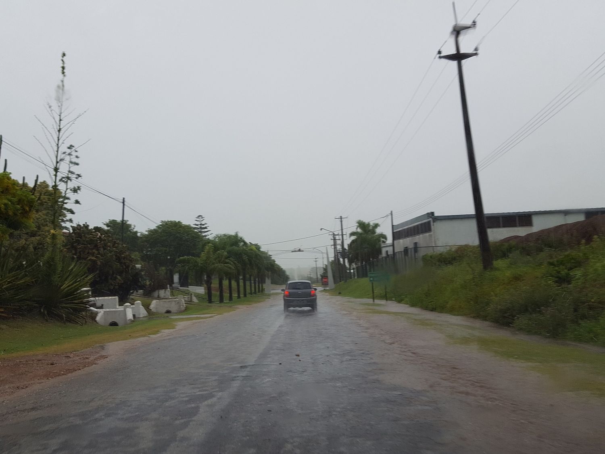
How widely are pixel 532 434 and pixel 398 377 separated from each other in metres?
3.11

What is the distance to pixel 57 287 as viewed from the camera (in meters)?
20.3

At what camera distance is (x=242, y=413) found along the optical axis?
19.9 ft

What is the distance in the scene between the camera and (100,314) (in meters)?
23.5

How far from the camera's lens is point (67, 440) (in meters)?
5.20

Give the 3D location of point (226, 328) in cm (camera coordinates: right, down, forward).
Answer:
(-267, 359, 1830)

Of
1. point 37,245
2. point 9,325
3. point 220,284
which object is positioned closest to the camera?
point 9,325

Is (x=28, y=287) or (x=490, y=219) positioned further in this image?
(x=490, y=219)

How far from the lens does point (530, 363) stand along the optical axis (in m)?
9.04

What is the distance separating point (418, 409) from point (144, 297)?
40.6 meters

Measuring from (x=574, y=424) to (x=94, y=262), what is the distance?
3025cm

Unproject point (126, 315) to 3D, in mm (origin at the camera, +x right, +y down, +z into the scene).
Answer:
(-8434, 4222, 24734)

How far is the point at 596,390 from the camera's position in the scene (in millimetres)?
6902

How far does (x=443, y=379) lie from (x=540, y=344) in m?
5.04

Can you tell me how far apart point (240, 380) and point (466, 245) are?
30.3 meters

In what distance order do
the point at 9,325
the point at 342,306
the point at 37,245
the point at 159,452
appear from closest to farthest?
the point at 159,452 < the point at 9,325 < the point at 37,245 < the point at 342,306

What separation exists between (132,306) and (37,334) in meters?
12.9

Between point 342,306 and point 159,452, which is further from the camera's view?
point 342,306

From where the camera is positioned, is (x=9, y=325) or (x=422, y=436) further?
(x=9, y=325)

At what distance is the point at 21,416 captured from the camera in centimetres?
638

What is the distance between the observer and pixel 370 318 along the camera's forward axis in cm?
2089

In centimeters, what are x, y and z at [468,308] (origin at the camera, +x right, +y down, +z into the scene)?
(646, 319, 2019)

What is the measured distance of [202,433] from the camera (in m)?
5.29
